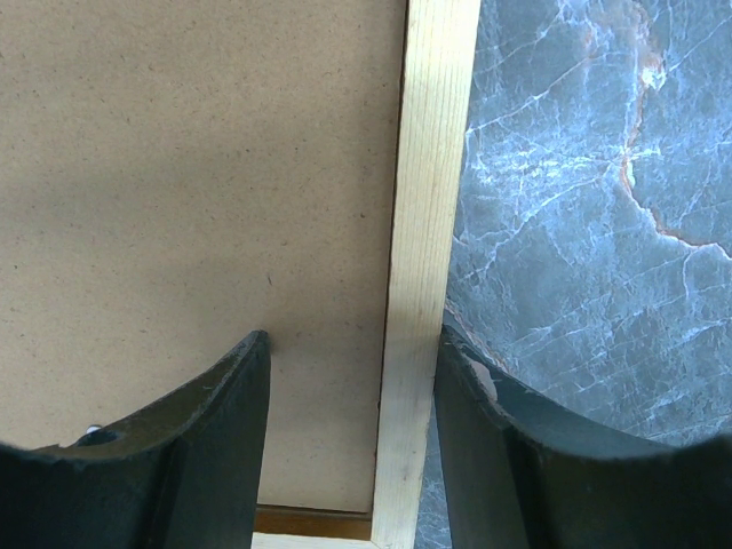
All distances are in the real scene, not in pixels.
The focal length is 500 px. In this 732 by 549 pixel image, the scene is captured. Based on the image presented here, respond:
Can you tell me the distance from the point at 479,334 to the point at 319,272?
55 millimetres

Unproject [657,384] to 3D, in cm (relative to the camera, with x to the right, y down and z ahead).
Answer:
(9.5, 3.6, 16.2)

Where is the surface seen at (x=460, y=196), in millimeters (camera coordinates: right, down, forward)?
(26, -22, 138)

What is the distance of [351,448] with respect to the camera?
0.167 meters

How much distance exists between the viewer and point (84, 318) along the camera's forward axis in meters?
0.151

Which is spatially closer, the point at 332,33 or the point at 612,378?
the point at 332,33

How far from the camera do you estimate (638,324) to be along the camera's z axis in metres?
0.153

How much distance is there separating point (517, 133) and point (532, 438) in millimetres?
88

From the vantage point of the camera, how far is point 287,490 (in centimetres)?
17.5

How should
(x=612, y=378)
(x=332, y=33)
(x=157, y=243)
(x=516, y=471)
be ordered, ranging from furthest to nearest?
(x=612, y=378) → (x=157, y=243) → (x=332, y=33) → (x=516, y=471)

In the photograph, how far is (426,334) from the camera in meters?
0.137

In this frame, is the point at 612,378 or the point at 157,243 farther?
the point at 612,378

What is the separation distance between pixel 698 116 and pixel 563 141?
3.4 cm

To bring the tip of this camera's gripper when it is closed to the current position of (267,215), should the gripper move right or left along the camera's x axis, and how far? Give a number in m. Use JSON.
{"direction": "left", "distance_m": 0.023}

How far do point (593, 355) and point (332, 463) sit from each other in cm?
9.4

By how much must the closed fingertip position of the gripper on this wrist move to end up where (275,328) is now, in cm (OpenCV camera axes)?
(-2.3, -0.2, 0.2)

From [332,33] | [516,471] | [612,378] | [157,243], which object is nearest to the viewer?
[516,471]

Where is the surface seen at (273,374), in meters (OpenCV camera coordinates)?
(-0.030, 0.032, 0.158)

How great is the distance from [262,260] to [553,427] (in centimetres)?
9.3

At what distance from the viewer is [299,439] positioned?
0.167 m

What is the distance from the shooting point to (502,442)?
0.072 metres

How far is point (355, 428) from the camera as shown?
0.164 meters

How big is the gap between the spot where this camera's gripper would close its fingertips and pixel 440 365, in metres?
0.033

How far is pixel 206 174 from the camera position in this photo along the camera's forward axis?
13.3 cm

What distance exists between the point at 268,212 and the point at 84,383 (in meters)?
0.088

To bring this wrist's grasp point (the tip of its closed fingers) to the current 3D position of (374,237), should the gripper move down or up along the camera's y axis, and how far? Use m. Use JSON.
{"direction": "up", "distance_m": 0.029}
